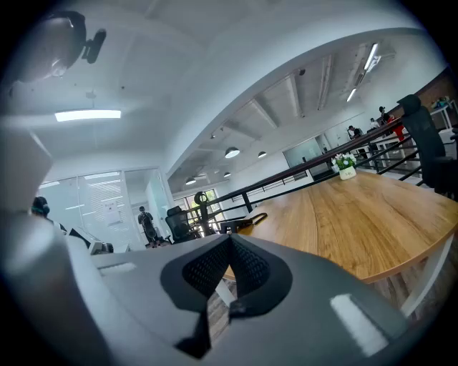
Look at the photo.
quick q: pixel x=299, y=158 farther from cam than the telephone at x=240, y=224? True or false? true
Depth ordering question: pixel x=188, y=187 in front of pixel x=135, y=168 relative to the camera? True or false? false
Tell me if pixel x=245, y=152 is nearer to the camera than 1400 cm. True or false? true
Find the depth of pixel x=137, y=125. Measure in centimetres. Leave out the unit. 207
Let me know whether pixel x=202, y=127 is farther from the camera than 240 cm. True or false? false
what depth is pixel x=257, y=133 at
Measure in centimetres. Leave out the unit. 546
